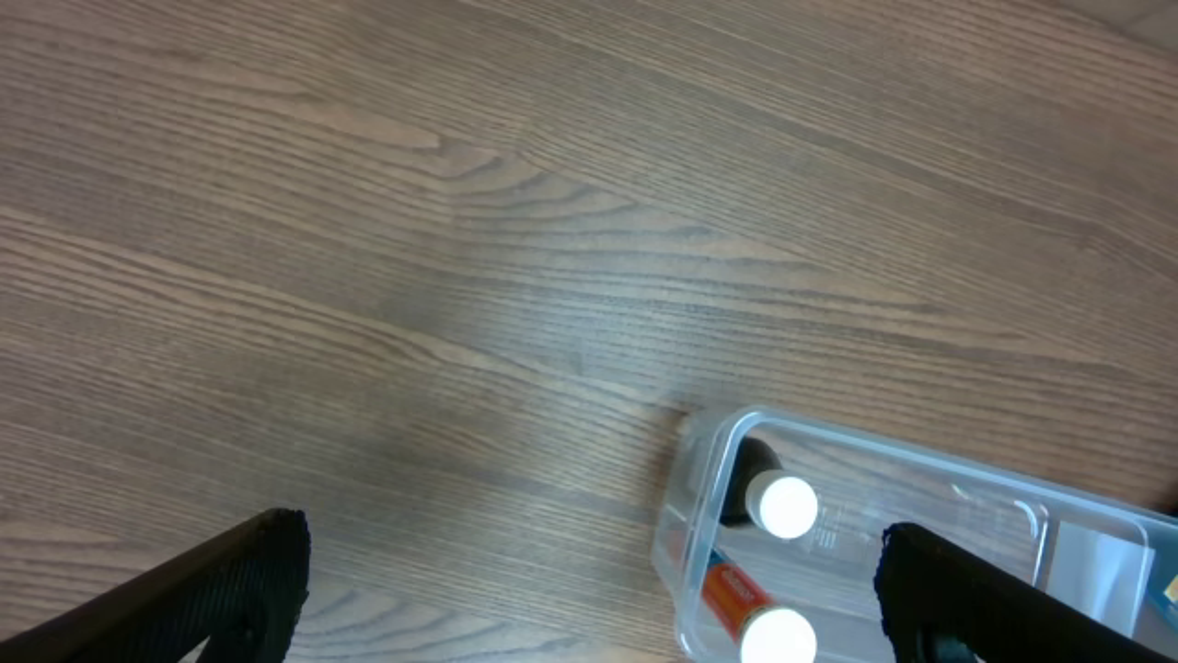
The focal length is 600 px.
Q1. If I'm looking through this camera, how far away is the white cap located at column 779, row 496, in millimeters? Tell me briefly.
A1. Somewhere near 286 mm.

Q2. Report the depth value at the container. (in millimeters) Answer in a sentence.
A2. The camera is 405 mm from the container.

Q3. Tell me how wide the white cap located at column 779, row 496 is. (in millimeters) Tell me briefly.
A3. Maybe 35 mm.

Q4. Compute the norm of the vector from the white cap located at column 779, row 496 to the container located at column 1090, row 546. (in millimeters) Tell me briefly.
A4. Around 287 mm, point to point.

